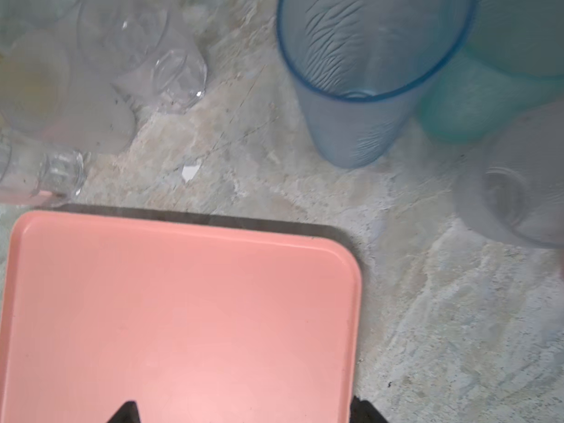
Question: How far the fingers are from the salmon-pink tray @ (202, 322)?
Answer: 8.1 inches

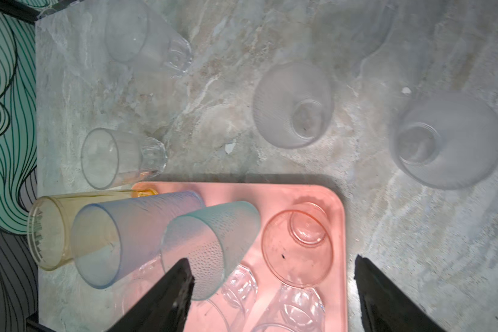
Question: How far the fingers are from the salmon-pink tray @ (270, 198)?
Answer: 7.7 inches

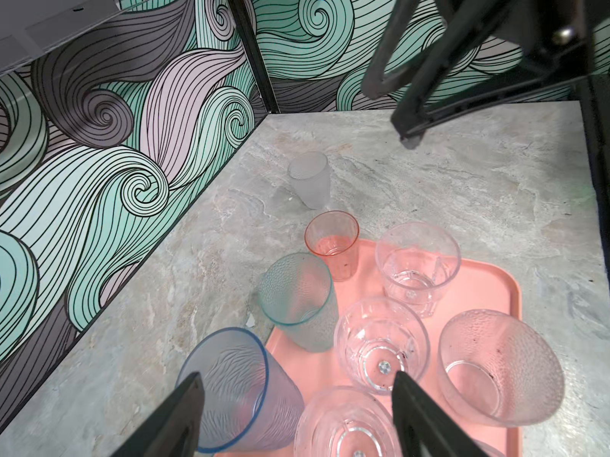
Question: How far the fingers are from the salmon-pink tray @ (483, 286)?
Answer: 13.1 inches

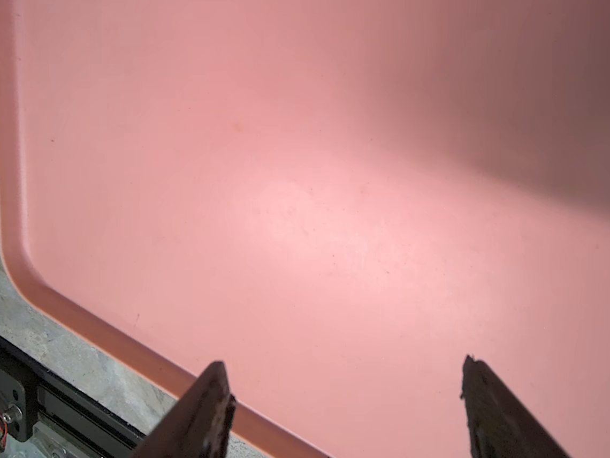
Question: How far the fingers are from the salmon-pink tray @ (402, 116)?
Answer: 3.8 inches

